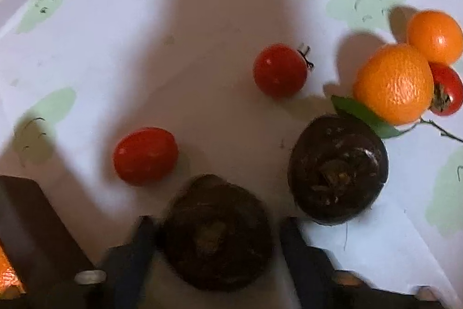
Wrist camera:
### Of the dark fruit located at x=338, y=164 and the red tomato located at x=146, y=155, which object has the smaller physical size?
red tomato

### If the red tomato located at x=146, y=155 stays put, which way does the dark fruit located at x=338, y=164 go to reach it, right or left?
left

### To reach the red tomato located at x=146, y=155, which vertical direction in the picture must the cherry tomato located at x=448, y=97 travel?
down

